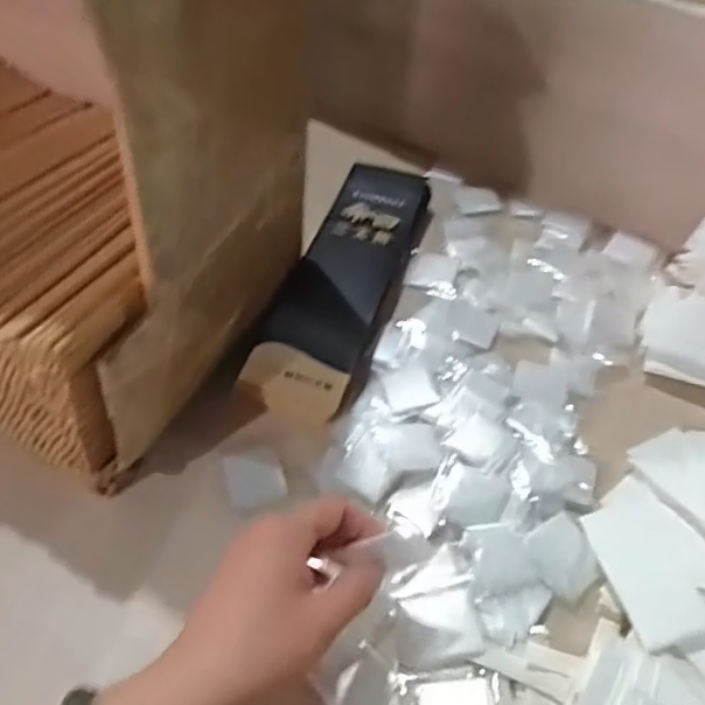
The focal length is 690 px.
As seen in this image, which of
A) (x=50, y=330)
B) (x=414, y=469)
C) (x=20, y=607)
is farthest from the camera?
(x=414, y=469)

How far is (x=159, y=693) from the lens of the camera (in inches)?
11.82

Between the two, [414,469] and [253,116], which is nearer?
[253,116]

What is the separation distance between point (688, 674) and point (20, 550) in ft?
1.33

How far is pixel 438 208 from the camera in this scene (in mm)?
675

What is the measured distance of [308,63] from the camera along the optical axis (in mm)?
672

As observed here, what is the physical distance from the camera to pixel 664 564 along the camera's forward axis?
0.42m

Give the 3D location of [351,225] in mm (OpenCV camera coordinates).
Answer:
(-1, -112, 609)

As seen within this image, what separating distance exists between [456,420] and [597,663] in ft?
0.60

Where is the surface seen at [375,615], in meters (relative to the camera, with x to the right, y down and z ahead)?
(0.014, 0.160, 0.419)

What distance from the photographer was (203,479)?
0.48 meters

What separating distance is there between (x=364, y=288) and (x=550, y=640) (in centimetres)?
28.9

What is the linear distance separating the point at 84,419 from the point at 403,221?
336 mm

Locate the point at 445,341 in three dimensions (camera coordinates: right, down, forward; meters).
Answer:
(0.075, -0.009, 0.555)

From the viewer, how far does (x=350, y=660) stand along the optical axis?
15.87 inches

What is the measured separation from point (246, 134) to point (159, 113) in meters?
0.09

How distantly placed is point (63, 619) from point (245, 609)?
0.15m

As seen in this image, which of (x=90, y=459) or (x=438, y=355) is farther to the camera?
(x=438, y=355)

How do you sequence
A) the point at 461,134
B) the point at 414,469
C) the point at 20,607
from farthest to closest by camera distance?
the point at 461,134 → the point at 414,469 → the point at 20,607

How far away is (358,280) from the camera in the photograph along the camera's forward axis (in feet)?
1.86

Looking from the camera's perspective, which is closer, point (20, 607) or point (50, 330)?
point (50, 330)

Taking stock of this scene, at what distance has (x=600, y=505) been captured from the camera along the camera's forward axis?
18.41 inches

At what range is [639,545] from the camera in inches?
17.21
